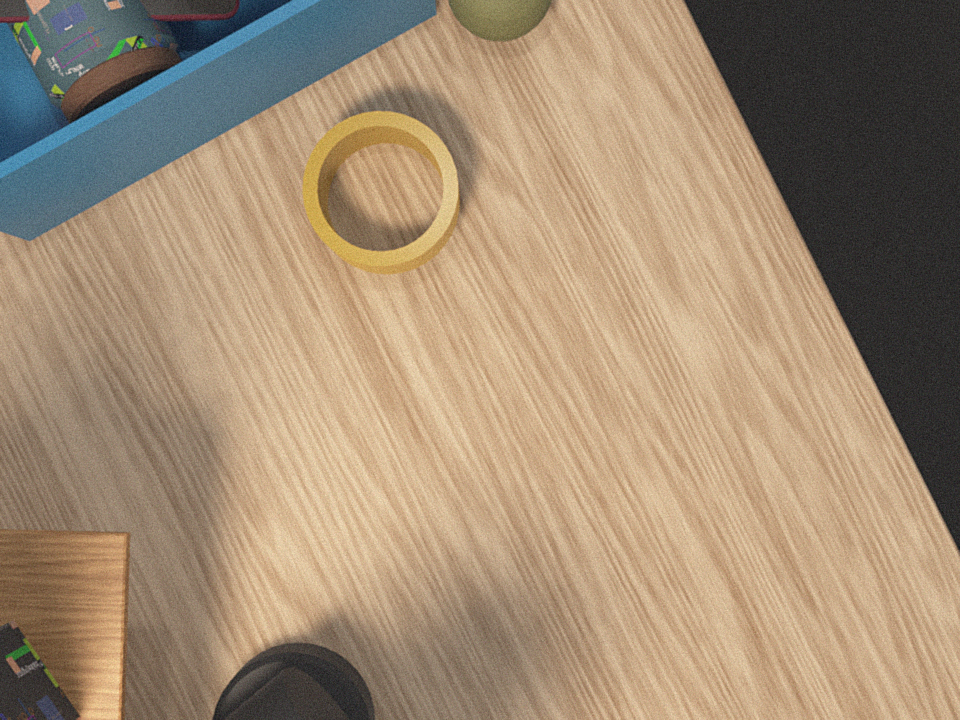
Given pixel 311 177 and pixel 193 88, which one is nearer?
pixel 193 88

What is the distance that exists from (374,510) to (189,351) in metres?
0.156

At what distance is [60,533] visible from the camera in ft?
1.773

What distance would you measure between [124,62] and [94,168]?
0.213 ft

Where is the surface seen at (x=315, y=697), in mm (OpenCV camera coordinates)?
(-92, 190, 633)

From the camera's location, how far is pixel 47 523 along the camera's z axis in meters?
0.719

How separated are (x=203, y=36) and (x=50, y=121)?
0.112 meters

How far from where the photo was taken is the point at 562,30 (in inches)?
28.64

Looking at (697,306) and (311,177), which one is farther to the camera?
(697,306)

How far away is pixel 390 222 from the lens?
28.51 inches

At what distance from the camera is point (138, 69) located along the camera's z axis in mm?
647

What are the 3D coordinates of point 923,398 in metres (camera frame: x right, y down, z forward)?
(0.564, 0.049, 1.432)

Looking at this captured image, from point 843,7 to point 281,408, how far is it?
105.5 cm

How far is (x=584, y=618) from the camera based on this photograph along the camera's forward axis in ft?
2.353

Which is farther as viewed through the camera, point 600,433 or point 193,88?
point 600,433

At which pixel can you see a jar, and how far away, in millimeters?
[93, 50], 640 millimeters

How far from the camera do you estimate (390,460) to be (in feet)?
2.362

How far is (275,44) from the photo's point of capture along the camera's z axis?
632 millimetres
